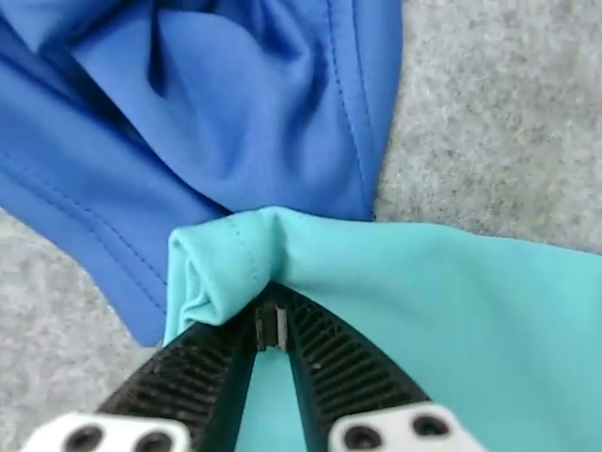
What's the range from the camera to the surface at [501, 103]?

129 mm.

Say the depth of the surface at [403, 130].

127 mm.

What's the camera depth reading for the surface at [477, 304]?

130 mm.

Please estimate how far the surface at [267, 188] lies from the surface at [501, 103].

80 mm.

Now find how far the surface at [436, 127] is from the surface at [477, 304].

55 mm.

